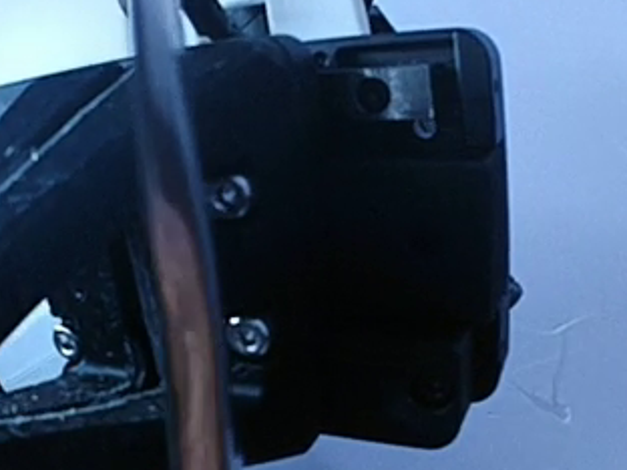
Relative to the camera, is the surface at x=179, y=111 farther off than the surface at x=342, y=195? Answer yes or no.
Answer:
no
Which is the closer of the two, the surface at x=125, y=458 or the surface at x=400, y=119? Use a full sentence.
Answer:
Measured from the camera, the closer of the surface at x=125, y=458 and the surface at x=400, y=119 is the surface at x=125, y=458.
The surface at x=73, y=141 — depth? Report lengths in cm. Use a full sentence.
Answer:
The range from the camera to the surface at x=73, y=141 is 8.1 centimetres.
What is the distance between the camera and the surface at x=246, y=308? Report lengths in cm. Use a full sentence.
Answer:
The range from the camera to the surface at x=246, y=308 is 10.1 centimetres.
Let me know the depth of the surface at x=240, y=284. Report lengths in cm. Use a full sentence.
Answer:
From the lens, the surface at x=240, y=284 is about 9.9 centimetres away.
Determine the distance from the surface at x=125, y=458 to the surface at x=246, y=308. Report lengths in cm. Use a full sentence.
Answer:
A straight line from the surface at x=125, y=458 to the surface at x=246, y=308 would be 3.0 centimetres long.
